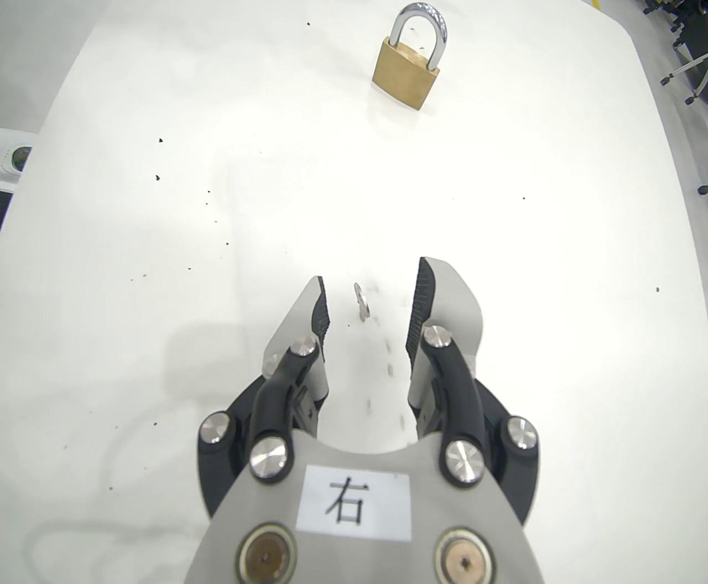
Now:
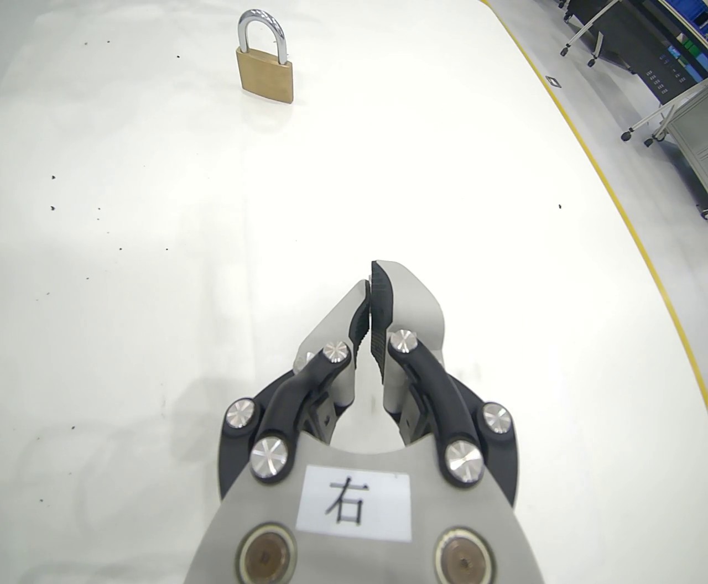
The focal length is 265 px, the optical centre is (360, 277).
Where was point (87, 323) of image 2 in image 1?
[185, 317]
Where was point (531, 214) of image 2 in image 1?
[630, 293]
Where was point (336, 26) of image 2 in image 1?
[477, 23]
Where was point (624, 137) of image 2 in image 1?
[701, 190]
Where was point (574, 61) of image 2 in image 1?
[673, 94]
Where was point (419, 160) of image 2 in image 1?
[538, 208]
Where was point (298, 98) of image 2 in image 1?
[428, 105]
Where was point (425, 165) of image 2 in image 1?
[542, 215]
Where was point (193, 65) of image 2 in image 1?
[323, 38]
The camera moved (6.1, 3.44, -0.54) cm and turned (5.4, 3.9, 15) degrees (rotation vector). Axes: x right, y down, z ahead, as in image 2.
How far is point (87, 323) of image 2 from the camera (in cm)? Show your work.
Match in image 1: (185, 317)
Lens distortion: too large to triangulate
Depth ≈ 13.7 cm
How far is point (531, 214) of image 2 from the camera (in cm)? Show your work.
Match in image 1: (630, 293)
Lens distortion: too large to triangulate
Depth ≈ 24.0 cm
